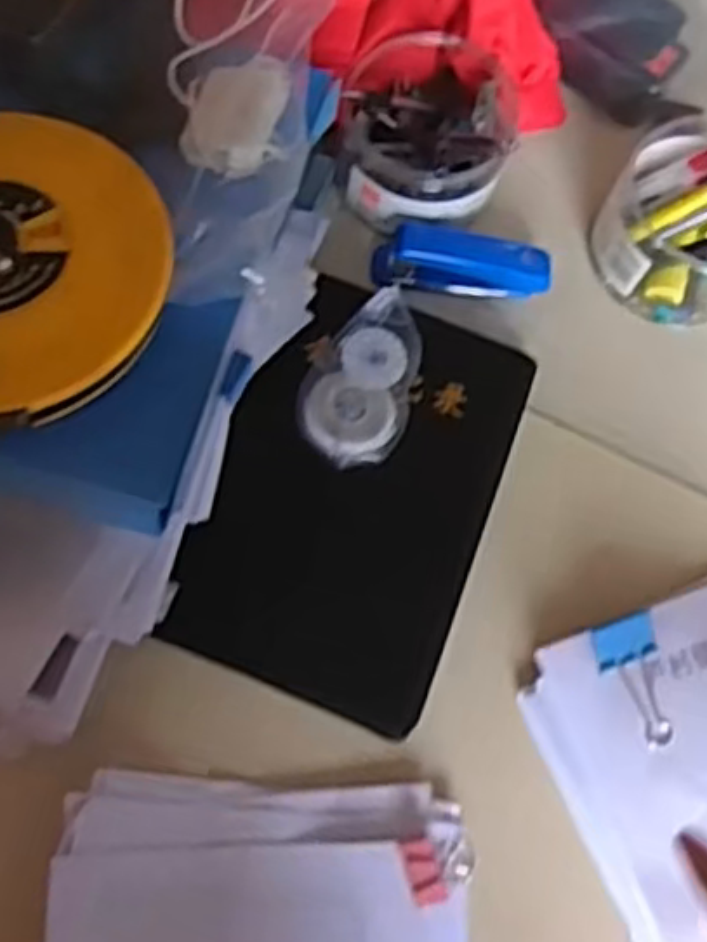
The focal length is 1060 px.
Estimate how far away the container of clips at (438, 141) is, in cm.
73.5
